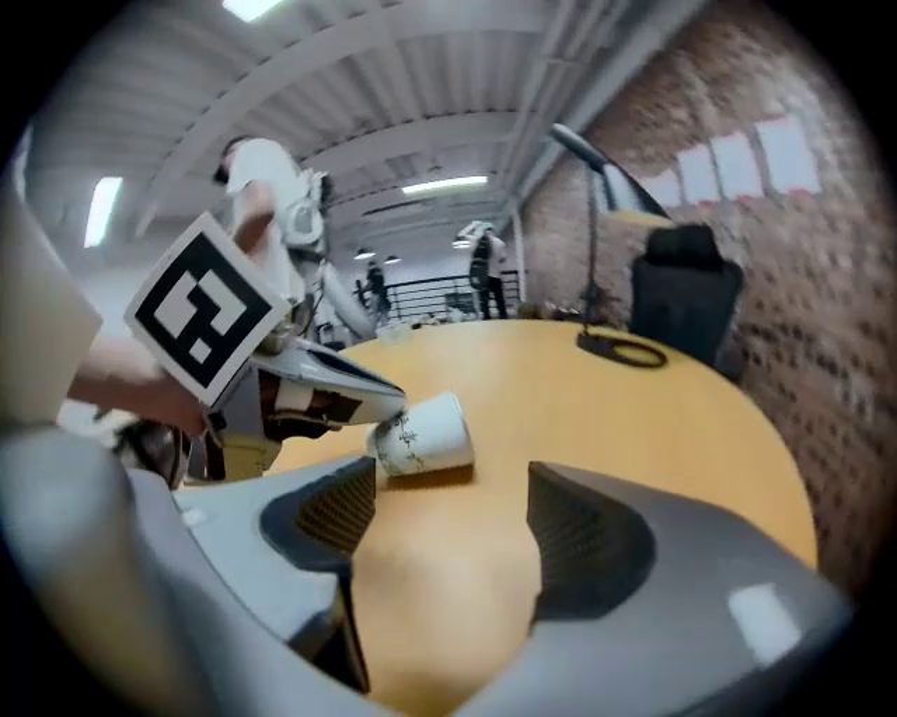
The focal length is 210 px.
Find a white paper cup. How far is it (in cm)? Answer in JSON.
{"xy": [423, 433], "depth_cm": 16.9}
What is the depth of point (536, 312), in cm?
403.1
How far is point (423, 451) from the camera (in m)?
0.17
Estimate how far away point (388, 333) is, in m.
0.63
